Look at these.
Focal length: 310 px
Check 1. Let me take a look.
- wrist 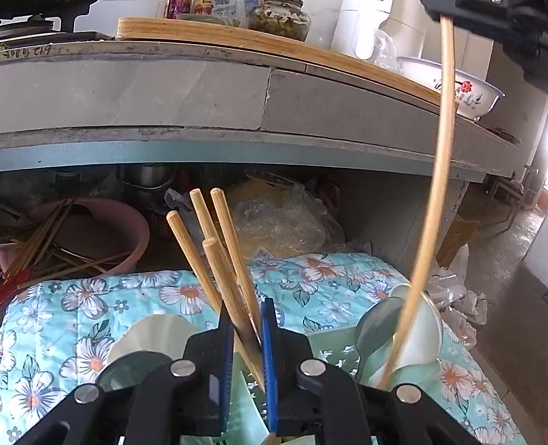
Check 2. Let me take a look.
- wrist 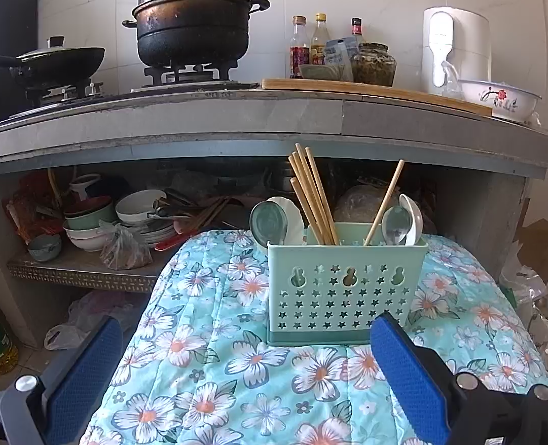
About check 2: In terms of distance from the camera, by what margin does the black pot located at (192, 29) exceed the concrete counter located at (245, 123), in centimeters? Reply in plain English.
My estimate is 7.2 centimeters.
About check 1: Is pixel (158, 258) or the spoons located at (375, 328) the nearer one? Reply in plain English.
The spoons located at (375, 328) is closest.
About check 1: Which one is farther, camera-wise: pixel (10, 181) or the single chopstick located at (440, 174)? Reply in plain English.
Pixel (10, 181), I'd say.
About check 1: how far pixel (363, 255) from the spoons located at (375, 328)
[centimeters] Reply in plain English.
Best guess: 35.9 centimeters.
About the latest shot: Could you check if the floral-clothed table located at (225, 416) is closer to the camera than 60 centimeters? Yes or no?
Yes.
